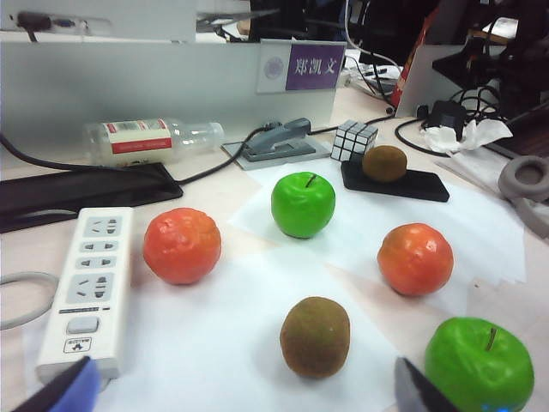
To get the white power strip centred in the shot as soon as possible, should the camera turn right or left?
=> left
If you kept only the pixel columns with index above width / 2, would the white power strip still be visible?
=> no
